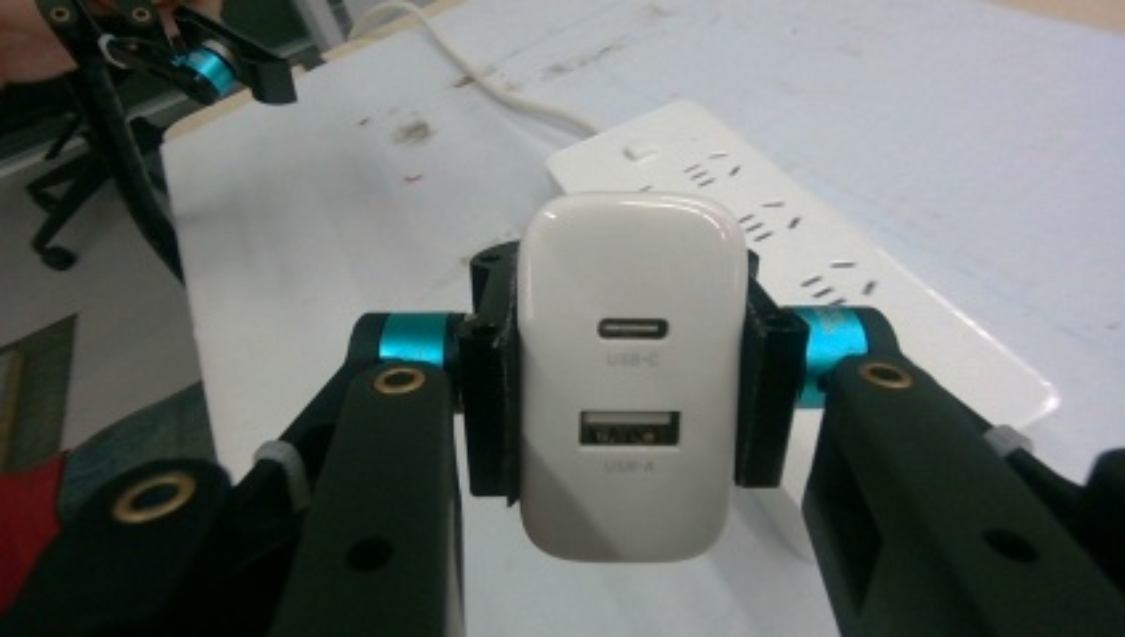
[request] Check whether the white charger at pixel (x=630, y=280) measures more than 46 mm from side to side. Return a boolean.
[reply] False
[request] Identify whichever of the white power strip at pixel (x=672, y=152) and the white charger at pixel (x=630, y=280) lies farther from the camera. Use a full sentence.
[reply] Comparing the white charger at pixel (x=630, y=280) and the white power strip at pixel (x=672, y=152), the more distant object is the white power strip.
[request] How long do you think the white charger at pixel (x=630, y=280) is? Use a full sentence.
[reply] The maximum extent of the white charger at pixel (x=630, y=280) is roughly 61 mm.
